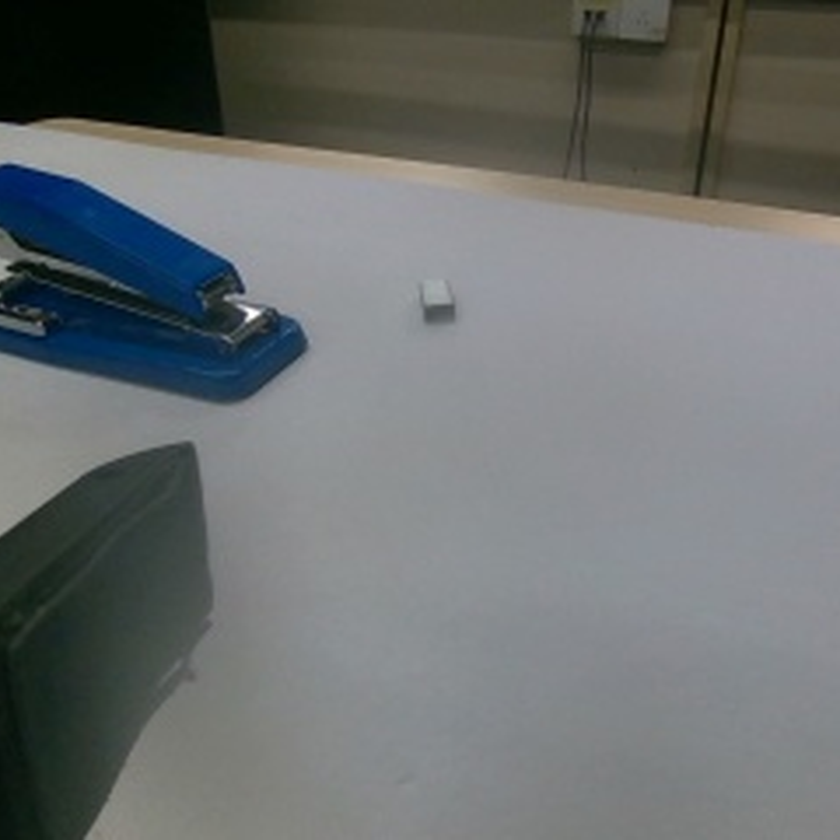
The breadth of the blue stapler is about 59 millimeters.
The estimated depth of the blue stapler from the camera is 279 millimeters.
